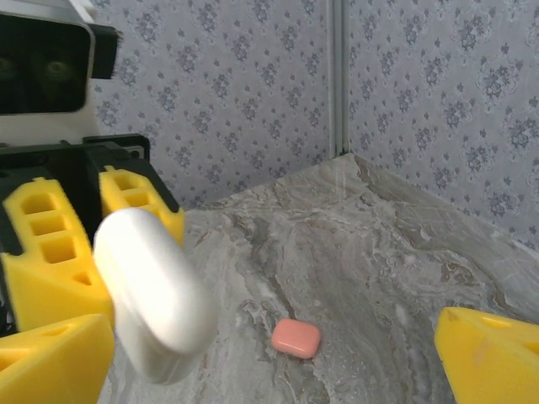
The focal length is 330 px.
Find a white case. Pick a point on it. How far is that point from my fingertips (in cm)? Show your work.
Where the fingertips would meet: at (274, 326), depth ≈ 9.3 cm
White case: at (165, 307), depth ≈ 9.4 cm
Forward = object depth - fingertip depth = 9.4 - 9.3 = 0.1 cm
Right of the fingertips ≈ -3.1 cm
Down from the fingertips ≈ -0.5 cm
Total distance = √(forward² + right² + down²) = √(0.1² + (-3.1)² + (-0.5)²) = 3.1 cm
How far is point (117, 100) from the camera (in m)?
0.622
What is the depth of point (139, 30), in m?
0.588
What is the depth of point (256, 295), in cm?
50.1
